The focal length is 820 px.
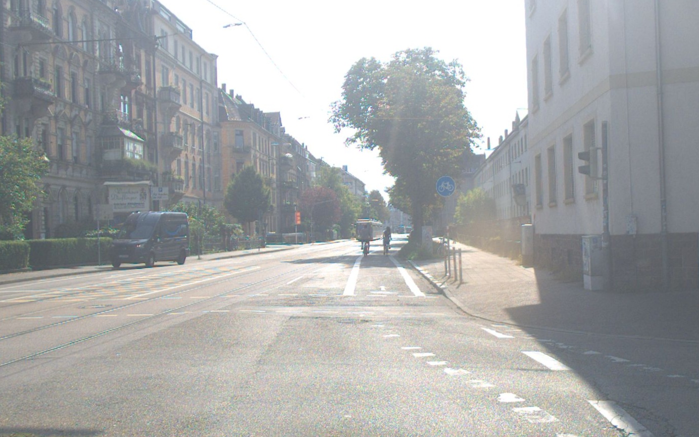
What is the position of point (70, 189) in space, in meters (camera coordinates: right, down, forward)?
(-17.71, -1.74, 53.21)

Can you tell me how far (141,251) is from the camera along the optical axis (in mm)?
40276

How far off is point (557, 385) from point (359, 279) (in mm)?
17306

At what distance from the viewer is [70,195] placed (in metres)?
53.1

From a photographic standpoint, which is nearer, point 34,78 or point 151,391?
point 151,391

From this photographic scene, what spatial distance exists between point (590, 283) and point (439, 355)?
27.8ft

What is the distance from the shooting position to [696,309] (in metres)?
12.9

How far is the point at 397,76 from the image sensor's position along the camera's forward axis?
152 feet

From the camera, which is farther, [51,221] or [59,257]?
[51,221]

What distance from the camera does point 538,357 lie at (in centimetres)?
919

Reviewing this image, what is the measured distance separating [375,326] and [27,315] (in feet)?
25.3

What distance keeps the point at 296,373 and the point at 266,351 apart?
1.91m

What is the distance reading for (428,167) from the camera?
45.9m

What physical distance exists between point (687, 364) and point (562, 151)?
45.0ft

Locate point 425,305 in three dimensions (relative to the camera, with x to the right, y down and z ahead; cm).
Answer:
(155, 170, 1651)

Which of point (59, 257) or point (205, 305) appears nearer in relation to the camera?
point (205, 305)

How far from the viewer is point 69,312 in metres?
16.9

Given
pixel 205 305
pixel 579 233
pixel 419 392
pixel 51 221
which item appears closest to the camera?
pixel 419 392

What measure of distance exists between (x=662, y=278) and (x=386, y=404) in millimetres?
10467

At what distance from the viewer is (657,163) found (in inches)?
618

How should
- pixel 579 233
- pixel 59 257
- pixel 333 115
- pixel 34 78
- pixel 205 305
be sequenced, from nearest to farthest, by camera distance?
pixel 205 305
pixel 579 233
pixel 59 257
pixel 34 78
pixel 333 115

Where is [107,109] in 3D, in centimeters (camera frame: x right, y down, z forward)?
(-1677, -722, 5806)

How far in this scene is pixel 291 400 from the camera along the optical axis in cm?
711
